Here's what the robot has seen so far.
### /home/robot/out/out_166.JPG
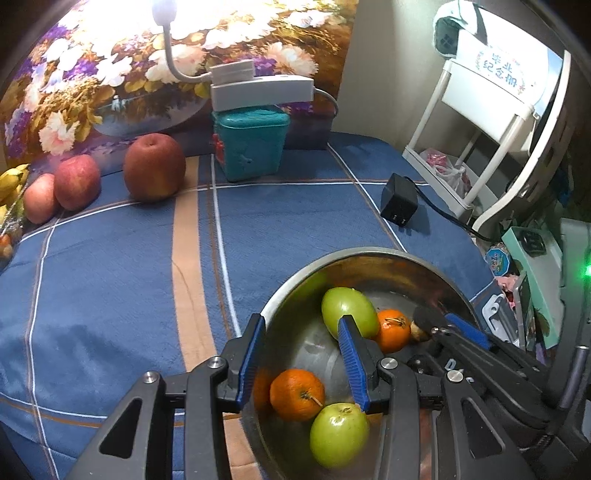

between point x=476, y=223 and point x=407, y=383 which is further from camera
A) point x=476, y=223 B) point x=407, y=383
A) point x=476, y=223
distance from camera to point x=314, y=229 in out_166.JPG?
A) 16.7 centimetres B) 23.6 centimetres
B) 23.6 centimetres
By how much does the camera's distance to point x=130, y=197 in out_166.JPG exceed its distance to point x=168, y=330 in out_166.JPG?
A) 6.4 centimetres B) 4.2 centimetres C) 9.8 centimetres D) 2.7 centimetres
A) 6.4 centimetres
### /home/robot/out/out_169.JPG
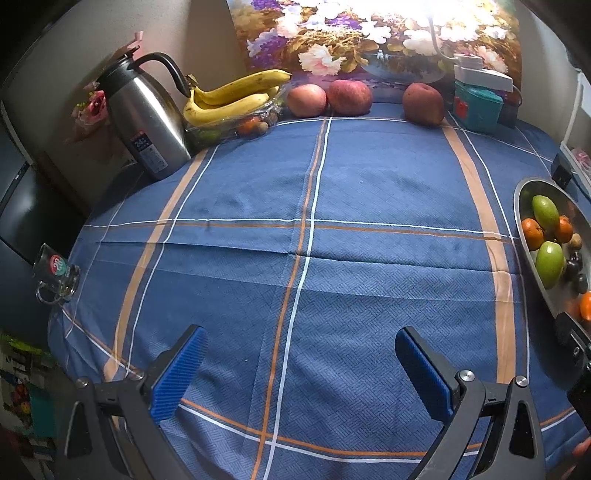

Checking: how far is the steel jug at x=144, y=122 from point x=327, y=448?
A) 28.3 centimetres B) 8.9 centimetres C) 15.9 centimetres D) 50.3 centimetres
D) 50.3 centimetres
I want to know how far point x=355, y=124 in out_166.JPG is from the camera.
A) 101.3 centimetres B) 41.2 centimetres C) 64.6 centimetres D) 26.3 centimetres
B) 41.2 centimetres
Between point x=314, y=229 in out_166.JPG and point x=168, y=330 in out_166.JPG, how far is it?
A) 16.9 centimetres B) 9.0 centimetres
A) 16.9 centimetres
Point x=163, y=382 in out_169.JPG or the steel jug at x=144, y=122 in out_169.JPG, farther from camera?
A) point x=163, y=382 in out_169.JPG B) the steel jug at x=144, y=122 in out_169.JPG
B) the steel jug at x=144, y=122 in out_169.JPG
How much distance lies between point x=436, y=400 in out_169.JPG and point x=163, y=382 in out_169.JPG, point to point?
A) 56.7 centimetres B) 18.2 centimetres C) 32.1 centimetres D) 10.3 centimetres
D) 10.3 centimetres
